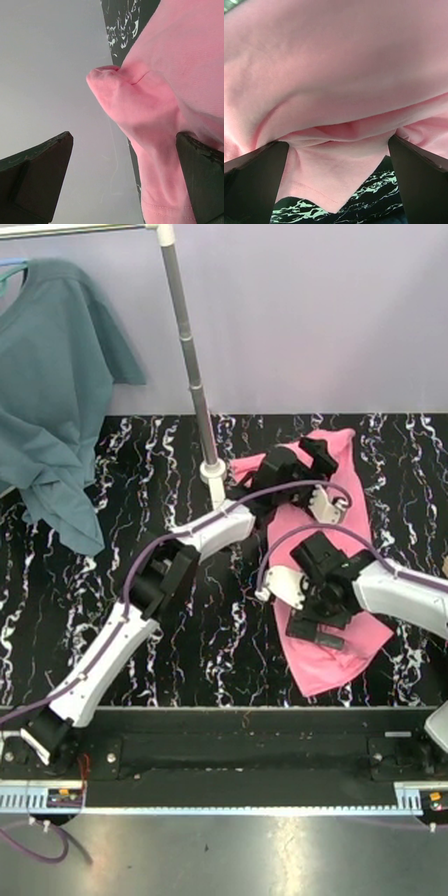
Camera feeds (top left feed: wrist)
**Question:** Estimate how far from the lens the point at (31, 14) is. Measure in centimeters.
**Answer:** 32.6

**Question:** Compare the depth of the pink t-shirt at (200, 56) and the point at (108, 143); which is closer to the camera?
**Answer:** pink t-shirt at (200, 56)

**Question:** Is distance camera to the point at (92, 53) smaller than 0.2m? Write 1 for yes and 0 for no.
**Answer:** 0

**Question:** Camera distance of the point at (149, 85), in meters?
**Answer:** 0.135

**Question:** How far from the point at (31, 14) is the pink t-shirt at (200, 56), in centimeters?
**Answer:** 32.8

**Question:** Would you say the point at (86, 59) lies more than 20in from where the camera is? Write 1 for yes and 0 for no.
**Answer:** 0

